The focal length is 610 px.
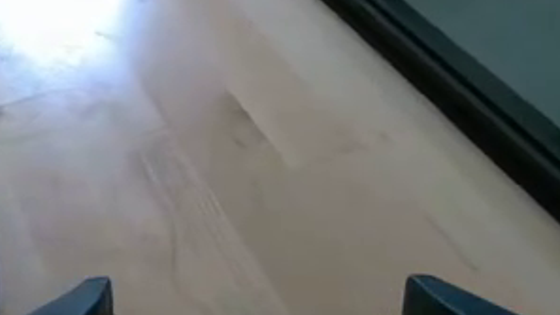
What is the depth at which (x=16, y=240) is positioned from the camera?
0.918ft

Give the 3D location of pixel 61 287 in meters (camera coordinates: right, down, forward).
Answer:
(-0.100, 0.059, 0.266)

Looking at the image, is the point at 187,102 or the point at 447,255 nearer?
the point at 447,255

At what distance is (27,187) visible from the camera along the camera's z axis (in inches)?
11.96

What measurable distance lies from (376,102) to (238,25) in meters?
0.113

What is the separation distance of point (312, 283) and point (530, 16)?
84.69 inches

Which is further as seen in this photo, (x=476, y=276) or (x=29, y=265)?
(x=476, y=276)

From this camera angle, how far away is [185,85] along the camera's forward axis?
0.380 metres

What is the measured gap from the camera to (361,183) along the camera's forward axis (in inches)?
13.40

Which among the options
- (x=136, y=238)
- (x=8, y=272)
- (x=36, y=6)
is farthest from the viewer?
(x=36, y=6)

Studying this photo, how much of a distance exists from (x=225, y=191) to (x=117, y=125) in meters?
0.078

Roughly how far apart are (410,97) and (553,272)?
13.7cm

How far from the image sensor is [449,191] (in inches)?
13.58

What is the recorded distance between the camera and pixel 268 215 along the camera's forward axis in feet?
1.032

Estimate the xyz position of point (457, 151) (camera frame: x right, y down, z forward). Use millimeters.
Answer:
(100, -3, 368)

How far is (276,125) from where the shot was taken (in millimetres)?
364

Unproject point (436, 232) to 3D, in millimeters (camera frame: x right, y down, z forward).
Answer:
(78, 39, 322)

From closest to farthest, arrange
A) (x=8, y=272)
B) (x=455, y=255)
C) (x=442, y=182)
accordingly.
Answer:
(x=8, y=272), (x=455, y=255), (x=442, y=182)

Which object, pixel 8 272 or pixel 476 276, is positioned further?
pixel 476 276

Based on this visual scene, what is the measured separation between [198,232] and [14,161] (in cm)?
11.0

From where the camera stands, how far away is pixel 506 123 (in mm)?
372

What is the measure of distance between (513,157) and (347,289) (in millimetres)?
136

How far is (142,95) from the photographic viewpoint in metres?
0.367
